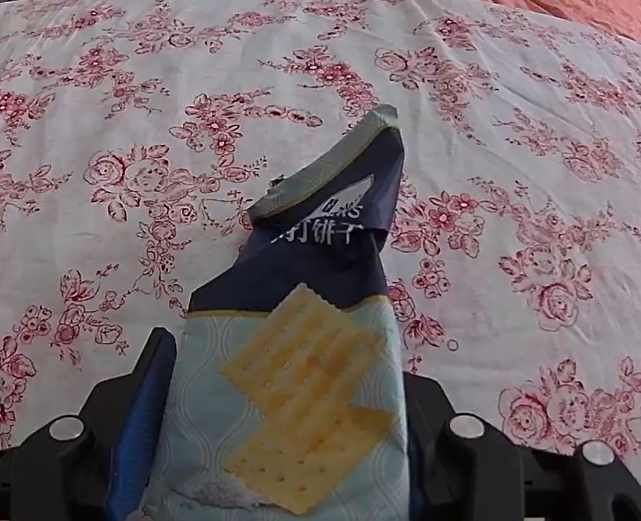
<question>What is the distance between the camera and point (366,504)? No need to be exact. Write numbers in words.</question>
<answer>Seven centimetres.</answer>
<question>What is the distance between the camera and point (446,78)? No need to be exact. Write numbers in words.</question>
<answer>Twenty-two centimetres.</answer>
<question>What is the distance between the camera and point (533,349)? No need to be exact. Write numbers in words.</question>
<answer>Fourteen centimetres.</answer>
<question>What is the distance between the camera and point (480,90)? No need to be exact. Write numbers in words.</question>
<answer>Twenty-two centimetres.</answer>
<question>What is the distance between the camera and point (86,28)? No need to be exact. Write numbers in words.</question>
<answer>Twenty-three centimetres.</answer>
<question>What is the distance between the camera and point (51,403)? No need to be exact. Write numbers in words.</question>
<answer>Eleven centimetres.</answer>
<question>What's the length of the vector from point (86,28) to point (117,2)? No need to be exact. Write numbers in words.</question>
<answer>Four centimetres.</answer>
